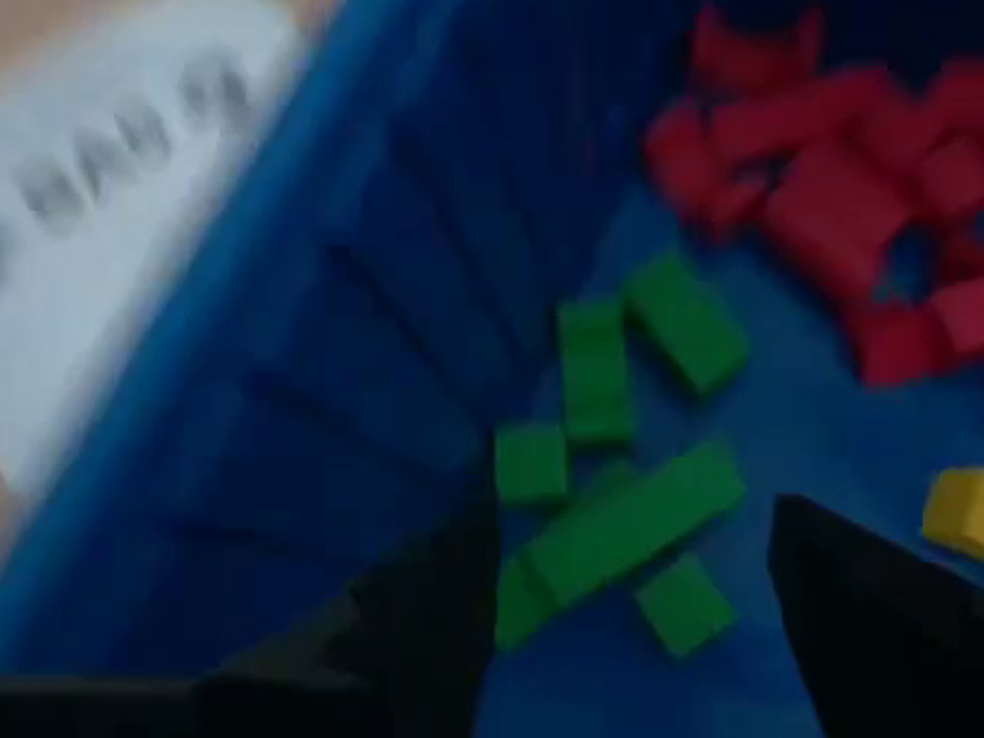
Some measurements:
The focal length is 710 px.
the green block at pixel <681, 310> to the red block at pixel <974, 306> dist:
12.2 centimeters.
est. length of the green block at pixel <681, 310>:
6.3 centimeters.
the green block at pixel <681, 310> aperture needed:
3.4 centimeters.
